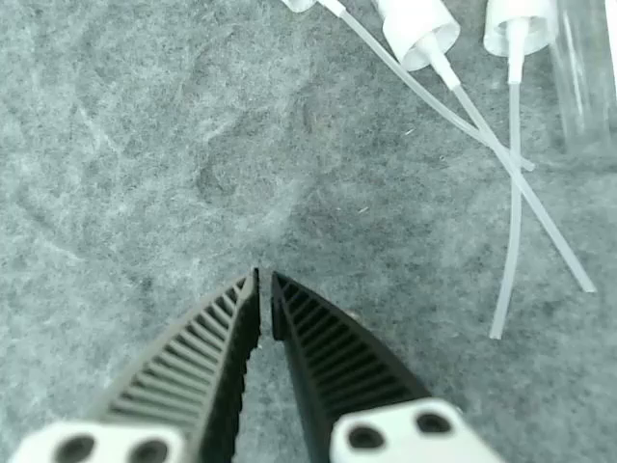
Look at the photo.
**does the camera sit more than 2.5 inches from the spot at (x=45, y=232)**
yep

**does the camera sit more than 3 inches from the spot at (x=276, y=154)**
yep

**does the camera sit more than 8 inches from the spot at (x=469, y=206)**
nope

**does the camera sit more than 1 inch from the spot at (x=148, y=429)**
yep

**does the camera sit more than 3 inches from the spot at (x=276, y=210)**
yep

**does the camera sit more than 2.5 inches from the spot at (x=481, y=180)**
yep

